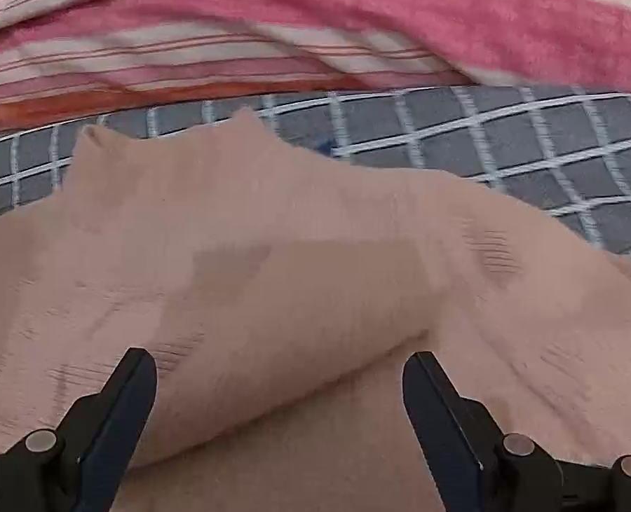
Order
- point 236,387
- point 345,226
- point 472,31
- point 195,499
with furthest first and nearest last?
1. point 472,31
2. point 345,226
3. point 236,387
4. point 195,499

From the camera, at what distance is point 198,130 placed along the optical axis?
268 mm

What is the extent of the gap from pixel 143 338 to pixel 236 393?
0.177 feet

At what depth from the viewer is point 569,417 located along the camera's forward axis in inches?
5.06

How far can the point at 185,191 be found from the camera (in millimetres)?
244

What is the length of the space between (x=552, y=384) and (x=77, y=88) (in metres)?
0.386

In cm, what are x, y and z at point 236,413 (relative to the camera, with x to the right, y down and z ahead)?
(-2.7, 5.7, 14.6)

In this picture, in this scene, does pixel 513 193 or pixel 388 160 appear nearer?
pixel 513 193

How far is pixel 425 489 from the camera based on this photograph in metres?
0.119

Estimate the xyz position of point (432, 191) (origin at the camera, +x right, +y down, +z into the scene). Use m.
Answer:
(0.063, -0.034, 0.225)

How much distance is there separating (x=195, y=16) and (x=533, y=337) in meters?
0.291

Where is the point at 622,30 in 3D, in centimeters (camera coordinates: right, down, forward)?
(22.7, -15.9, 22.2)

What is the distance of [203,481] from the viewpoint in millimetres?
127

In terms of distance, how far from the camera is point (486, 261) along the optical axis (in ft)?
0.619

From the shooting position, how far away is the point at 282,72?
29.4cm

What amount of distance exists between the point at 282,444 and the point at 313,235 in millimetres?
104

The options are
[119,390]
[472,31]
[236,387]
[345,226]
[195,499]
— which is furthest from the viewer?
[472,31]

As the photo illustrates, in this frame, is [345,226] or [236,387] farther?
[345,226]

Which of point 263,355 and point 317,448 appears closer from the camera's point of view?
point 317,448

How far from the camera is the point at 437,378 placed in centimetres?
9.7

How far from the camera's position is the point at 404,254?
0.196m

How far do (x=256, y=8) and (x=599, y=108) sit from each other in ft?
0.798

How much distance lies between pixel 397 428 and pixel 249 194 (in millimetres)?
149
